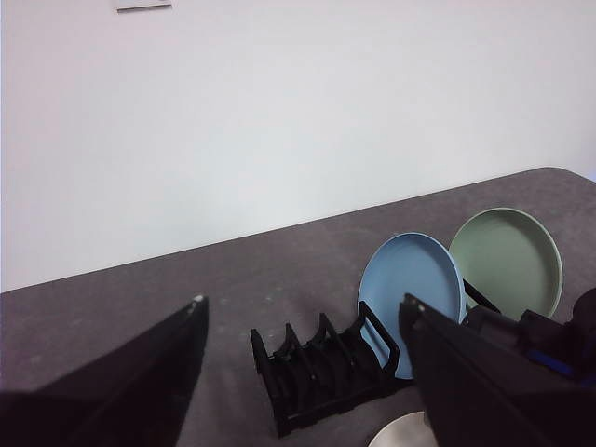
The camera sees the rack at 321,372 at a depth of 595 mm.
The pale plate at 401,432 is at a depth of 514 mm.
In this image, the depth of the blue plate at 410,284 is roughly 620 mm.
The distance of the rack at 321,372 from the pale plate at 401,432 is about 131 mm.
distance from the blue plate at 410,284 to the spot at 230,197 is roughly 439 mm
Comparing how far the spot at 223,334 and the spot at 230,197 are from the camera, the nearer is the spot at 223,334.
